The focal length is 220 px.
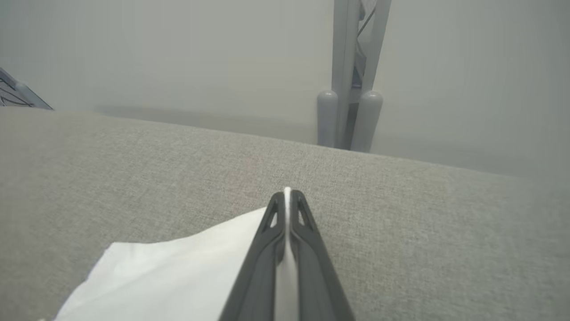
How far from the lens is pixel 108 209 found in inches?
6.27

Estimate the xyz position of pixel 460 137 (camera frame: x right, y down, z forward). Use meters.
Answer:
(0.290, -0.068, 0.353)

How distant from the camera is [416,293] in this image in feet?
0.346

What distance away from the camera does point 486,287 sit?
104 mm

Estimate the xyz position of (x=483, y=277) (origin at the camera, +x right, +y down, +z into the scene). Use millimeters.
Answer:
(102, 51, 108)

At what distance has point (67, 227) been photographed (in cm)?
15.4

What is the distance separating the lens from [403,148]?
0.391 metres

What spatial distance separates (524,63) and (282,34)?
0.306 meters

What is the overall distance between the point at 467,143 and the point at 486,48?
0.532ft

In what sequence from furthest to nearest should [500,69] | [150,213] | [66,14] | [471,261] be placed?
[66,14] → [500,69] → [150,213] → [471,261]

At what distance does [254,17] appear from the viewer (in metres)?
0.300

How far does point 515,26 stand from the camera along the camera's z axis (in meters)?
0.225

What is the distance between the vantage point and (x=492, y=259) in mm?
113

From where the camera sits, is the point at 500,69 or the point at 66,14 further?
the point at 66,14

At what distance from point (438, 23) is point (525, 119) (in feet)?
0.676

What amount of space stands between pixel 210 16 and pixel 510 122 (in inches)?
18.41

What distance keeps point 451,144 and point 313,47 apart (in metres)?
0.283

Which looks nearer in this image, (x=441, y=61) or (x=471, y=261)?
(x=471, y=261)

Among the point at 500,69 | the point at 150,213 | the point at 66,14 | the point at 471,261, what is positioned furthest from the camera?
the point at 66,14

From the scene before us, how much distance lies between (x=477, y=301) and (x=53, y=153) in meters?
0.377

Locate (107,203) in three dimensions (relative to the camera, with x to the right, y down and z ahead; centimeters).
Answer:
(-13.4, 1.9, 16.4)

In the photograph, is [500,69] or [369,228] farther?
[500,69]

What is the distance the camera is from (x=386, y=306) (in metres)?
0.104
